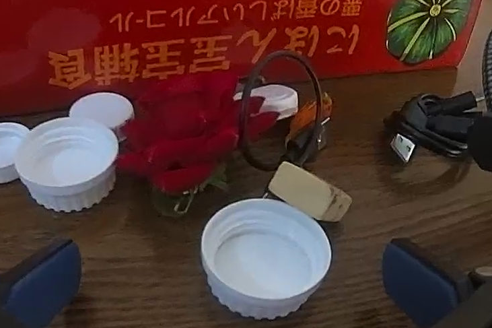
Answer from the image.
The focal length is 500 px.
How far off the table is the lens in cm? The camera is at 14.2 cm.
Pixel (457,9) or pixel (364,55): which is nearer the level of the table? It's pixel (364,55).
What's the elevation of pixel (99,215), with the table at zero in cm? Its height is 0.0 cm.
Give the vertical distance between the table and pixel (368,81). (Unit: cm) It's 0.0 cm up.
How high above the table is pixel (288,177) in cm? Its height is 2.5 cm.
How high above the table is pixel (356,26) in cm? It's 3.4 cm up.
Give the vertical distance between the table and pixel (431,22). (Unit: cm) It's 3.5 cm up.
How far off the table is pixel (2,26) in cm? Its height is 5.1 cm.
